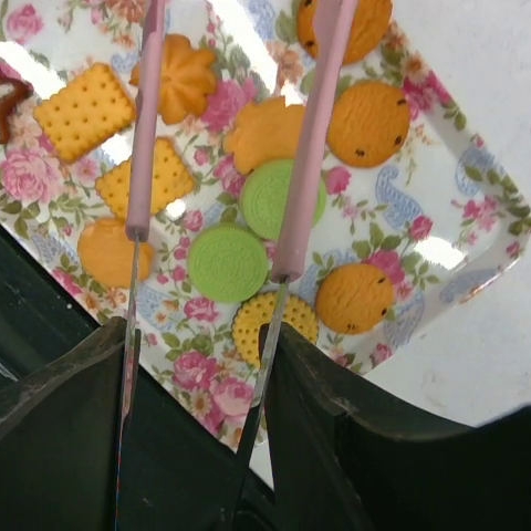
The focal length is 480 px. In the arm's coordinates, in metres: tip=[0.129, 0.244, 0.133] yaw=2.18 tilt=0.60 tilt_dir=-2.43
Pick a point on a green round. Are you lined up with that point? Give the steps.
Green round: at (228, 260)
Where the gripper would land if it went straight down: (215, 239)
Offset right in the image: about 0.007 m
Offset up in the image: about -0.011 m
Image right, in the arm's axes = (cos(yaw), sin(yaw)) = (cos(2.18), sin(2.18)) = (-0.572, 0.820)
Image up, in the arm's axes = (-sin(yaw), cos(yaw)) = (-0.820, -0.572)
Move = offset right * image right + offset up * image up = 0.007 * (-0.572, 0.820) + (-0.011) * (-0.820, -0.572) = (0.005, 0.012) m
New position = tip + move = (0.129, 0.244) + (0.005, 0.012) = (0.134, 0.256) m
Distance to move = sqrt(0.005^2 + 0.012^2) = 0.013 m
Lined up (within 0.02 m)? 0.013 < 0.02, so yes
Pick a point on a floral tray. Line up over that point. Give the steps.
Floral tray: at (426, 216)
Where the gripper would land if it went straight down: (215, 239)
Offset right in the image: about 0.113 m
Offset up in the image: about 0.013 m
Image right, in the arm's axes = (cos(yaw), sin(yaw)) = (cos(2.18), sin(2.18)) = (-0.572, 0.820)
Image up, in the arm's axes = (-sin(yaw), cos(yaw)) = (-0.820, -0.572)
Move = offset right * image right + offset up * image up = 0.113 * (-0.572, 0.820) + 0.013 * (-0.820, -0.572) = (-0.075, 0.085) m
New position = tip + move = (0.129, 0.244) + (-0.075, 0.085) = (0.054, 0.329) m
Distance to move = sqrt((-0.075)^2 + 0.085^2) = 0.113 m
Lined up already (within 0.02 m)? 0.113 >= 0.02, so no
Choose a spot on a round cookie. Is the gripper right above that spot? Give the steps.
Round cookie: at (367, 129)
Where the gripper would land if it went straight down: (215, 239)
Offset right in the image: about 0.076 m
Offset up in the image: about 0.058 m
Image right, in the arm's axes = (cos(yaw), sin(yaw)) = (cos(2.18), sin(2.18)) = (-0.572, 0.820)
Image up, in the arm's axes = (-sin(yaw), cos(yaw)) = (-0.820, -0.572)
Move = offset right * image right + offset up * image up = 0.076 * (-0.572, 0.820) + 0.058 * (-0.820, -0.572) = (-0.091, 0.029) m
New position = tip + move = (0.129, 0.244) + (-0.091, 0.029) = (0.038, 0.273) m
Distance to move = sqrt((-0.091)^2 + 0.029^2) = 0.096 m
Lined up (within 0.02 m)? 0.096 >= 0.02, so no
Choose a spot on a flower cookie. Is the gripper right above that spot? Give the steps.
Flower cookie: at (188, 77)
Where the gripper would land if it went straight down: (215, 239)
Offset right in the image: about -0.015 m
Offset up in the image: about 0.082 m
Image right, in the arm's axes = (cos(yaw), sin(yaw)) = (cos(2.18), sin(2.18)) = (-0.572, 0.820)
Image up, in the arm's axes = (-sin(yaw), cos(yaw)) = (-0.820, -0.572)
Move = offset right * image right + offset up * image up = -0.015 * (-0.572, 0.820) + 0.082 * (-0.820, -0.572) = (-0.059, -0.059) m
New position = tip + move = (0.129, 0.244) + (-0.059, -0.059) = (0.070, 0.185) m
Distance to move = sqrt((-0.059)^2 + (-0.059)^2) = 0.083 m
Lined up (within 0.02 m)? 0.083 >= 0.02, so no
